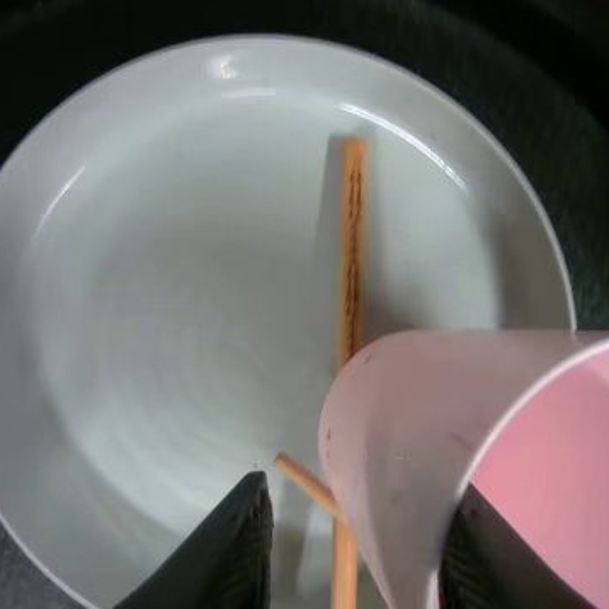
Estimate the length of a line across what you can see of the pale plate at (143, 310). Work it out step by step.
Physical size ≈ 18.6 cm
Edge pixels: (20, 546), (428, 85)
Size in pixels = sqrt((428 - 20)^2 + (546 - 85)^2) = 616 px
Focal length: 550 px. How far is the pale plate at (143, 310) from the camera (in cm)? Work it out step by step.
Depth = focal length * physical size / size in pixels = 550 * 18.6 / 616 = 16.6 cm
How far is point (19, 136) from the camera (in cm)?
18.0
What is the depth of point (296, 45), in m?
0.159
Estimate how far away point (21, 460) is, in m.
0.174
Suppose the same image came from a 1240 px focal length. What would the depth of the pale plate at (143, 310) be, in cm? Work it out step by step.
Depth = focal length * physical size / size in pixels = 1240 * 18.6 / 616 = 37.4 cm
